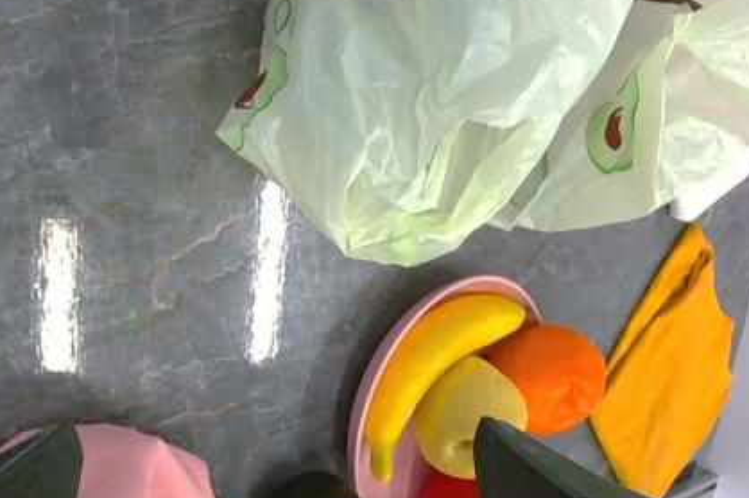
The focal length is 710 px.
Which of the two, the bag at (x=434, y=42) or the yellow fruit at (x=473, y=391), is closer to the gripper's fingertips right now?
bag
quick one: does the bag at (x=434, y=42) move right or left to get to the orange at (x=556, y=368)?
right
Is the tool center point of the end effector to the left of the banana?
Yes.
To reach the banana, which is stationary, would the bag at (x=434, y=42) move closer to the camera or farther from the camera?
farther
